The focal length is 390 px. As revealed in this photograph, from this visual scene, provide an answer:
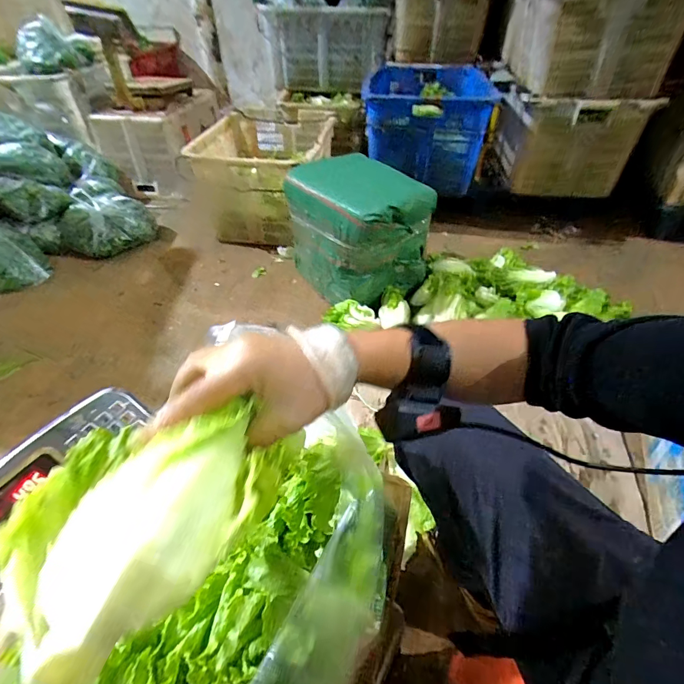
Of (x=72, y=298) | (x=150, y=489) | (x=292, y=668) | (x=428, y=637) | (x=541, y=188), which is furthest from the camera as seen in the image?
(x=541, y=188)

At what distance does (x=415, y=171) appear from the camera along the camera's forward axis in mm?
1794

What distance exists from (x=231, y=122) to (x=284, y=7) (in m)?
0.70

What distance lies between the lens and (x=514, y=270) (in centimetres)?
126.4

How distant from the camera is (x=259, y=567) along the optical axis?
0.37 metres

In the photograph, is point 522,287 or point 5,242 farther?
point 5,242

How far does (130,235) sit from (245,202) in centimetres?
47.0

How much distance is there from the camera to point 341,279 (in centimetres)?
121.4

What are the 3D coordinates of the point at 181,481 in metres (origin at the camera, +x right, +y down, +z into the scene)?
(-0.085, 0.073, 0.206)

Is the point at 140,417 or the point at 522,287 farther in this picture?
the point at 522,287

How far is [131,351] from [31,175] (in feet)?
3.12

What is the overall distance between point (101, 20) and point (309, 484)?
1994 mm

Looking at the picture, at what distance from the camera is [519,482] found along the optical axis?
42.6 cm

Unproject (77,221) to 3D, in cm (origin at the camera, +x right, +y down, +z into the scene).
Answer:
(-98.9, -45.0, 146.1)

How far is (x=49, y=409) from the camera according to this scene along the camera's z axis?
0.97m

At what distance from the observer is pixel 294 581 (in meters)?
0.39

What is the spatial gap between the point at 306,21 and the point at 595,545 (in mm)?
2469

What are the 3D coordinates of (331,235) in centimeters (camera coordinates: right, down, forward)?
(-3.1, -30.1, 110.7)

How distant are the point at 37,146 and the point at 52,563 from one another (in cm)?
195.2

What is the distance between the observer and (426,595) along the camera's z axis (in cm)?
72.1

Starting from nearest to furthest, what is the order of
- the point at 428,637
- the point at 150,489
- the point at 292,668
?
1. the point at 150,489
2. the point at 292,668
3. the point at 428,637

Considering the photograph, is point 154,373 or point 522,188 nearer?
point 154,373

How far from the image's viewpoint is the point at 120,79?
5.660 ft
